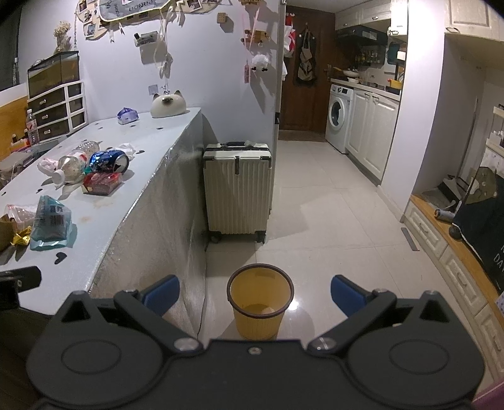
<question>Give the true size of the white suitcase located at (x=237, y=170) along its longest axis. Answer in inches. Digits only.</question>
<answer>20.6</answer>
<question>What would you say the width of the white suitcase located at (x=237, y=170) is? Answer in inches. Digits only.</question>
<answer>13.9</answer>
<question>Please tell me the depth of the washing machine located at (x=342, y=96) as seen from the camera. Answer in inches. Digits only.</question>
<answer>97.0</answer>
